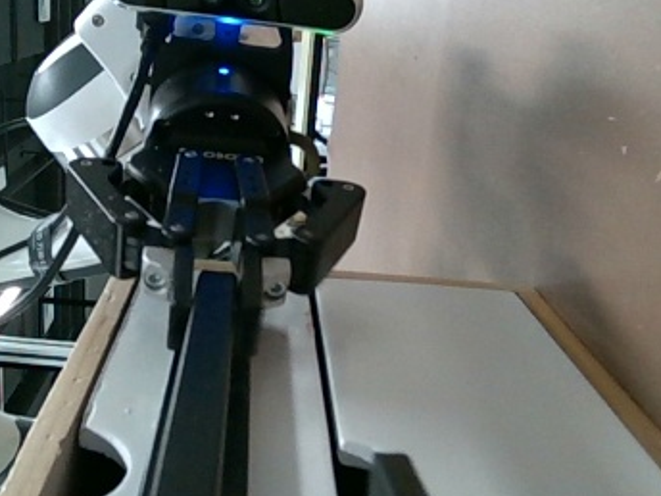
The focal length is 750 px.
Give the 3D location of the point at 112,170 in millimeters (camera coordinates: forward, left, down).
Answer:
(285, 86, -31)

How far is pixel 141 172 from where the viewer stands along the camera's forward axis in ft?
0.95

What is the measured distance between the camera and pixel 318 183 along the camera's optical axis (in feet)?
1.02

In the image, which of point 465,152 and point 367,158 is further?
point 367,158

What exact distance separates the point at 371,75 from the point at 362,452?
2.488 feet

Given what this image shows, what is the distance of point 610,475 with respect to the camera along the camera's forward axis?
0.23m

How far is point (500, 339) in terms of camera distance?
0.31 metres

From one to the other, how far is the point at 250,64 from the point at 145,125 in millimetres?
59

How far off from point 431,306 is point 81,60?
22.4 centimetres

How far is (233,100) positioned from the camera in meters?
0.31

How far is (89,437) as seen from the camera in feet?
0.72

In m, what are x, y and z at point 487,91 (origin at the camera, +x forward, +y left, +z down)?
(0.483, -0.098, -0.100)

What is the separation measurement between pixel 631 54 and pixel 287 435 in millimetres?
202

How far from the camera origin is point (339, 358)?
0.904ft

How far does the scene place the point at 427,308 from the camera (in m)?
0.33

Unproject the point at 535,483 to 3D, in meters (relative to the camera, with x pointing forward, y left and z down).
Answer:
(0.224, -0.057, 0.066)

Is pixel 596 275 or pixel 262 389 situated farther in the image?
pixel 596 275

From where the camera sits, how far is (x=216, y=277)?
0.24 metres

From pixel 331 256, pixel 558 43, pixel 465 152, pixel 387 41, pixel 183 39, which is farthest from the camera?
pixel 387 41

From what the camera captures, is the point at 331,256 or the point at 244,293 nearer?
the point at 244,293

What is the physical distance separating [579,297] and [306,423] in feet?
0.52

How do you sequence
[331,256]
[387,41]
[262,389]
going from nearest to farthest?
[262,389], [331,256], [387,41]
